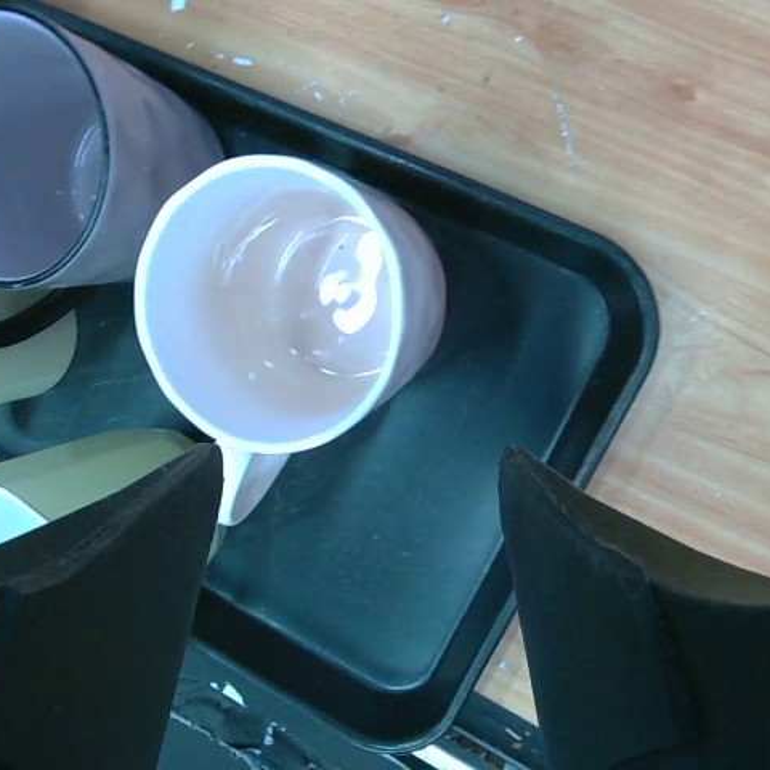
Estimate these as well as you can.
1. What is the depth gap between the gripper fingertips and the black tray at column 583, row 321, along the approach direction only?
Looks like 9.5 centimetres.
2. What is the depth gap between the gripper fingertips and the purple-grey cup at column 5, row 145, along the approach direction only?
Looks like 14.3 centimetres.
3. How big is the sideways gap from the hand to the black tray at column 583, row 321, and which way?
About 8.4 centimetres to the right, I think.
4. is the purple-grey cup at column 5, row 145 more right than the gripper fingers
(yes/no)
No
